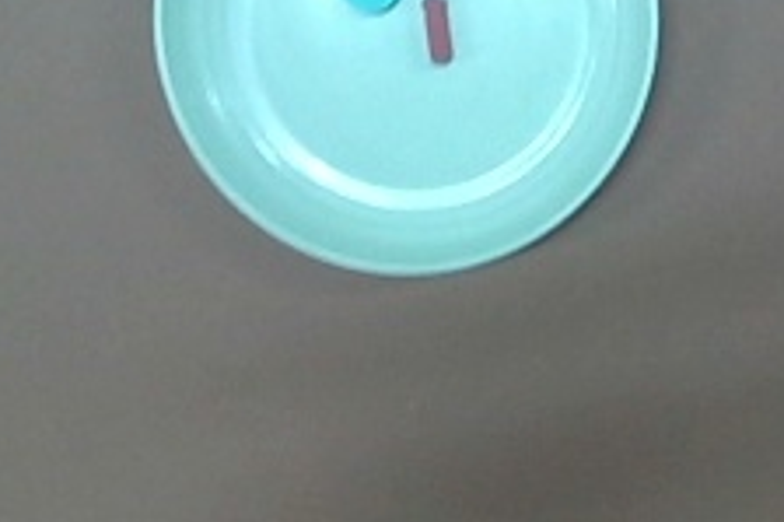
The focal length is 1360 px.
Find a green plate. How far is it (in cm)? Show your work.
Location: (243, 110)
Endpoints: (155, 19), (659, 19)
Span in pixels = 659 - 155 = 504 px
Real span ≈ 19.7 cm
Distance from the camera = focal length · real span / span in pixels = 1360 · 19.7 / 504 = 53.2 cm
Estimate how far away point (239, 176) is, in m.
0.544
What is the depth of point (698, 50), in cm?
54.7
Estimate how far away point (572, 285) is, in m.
0.562
